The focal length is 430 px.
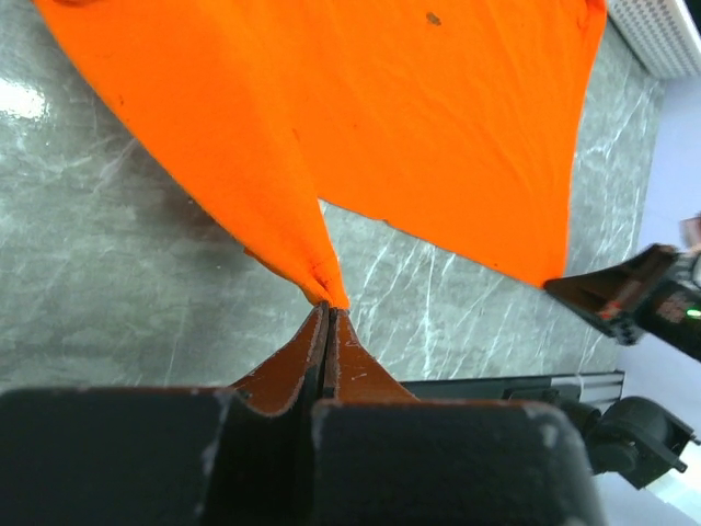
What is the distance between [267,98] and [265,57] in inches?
1.69

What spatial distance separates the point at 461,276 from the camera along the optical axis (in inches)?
17.05

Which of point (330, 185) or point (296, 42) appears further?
point (330, 185)

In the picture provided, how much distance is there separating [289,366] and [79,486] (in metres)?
0.063

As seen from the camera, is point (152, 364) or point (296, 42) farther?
point (296, 42)

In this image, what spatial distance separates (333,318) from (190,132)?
15.0 cm

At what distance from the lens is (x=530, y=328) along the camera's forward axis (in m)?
0.531

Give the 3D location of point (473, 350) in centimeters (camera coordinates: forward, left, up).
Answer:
(46.1, -13.4, -9.1)

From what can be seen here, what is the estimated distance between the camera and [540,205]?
0.489 meters

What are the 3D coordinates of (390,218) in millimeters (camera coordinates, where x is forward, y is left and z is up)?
(361, -35, 40)

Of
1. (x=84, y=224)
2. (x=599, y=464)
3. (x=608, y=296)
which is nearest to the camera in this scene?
(x=84, y=224)

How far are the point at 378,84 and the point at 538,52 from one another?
238mm

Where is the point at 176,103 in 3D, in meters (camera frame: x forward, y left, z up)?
(0.221, 0.089, 0.084)

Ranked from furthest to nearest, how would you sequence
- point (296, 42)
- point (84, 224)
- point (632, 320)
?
point (632, 320)
point (296, 42)
point (84, 224)

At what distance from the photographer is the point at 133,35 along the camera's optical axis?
21.1 centimetres

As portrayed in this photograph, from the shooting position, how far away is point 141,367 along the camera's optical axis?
0.832 feet

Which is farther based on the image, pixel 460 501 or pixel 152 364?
pixel 152 364

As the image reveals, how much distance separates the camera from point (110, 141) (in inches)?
9.08

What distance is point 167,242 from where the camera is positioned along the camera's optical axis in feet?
0.837

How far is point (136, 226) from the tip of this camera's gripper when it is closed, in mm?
154

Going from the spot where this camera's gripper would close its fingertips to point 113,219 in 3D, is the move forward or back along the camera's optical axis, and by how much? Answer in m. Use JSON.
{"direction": "forward", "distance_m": 0.087}

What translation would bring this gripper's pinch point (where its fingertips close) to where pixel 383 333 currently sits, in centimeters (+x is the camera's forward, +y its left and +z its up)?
(22.5, -3.6, -4.1)

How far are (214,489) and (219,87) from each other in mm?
227

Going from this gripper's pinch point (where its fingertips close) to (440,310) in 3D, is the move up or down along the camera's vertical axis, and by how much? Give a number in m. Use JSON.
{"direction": "down", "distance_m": 0.026}

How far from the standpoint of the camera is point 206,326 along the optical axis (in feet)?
0.904

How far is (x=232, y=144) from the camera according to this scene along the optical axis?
0.230m
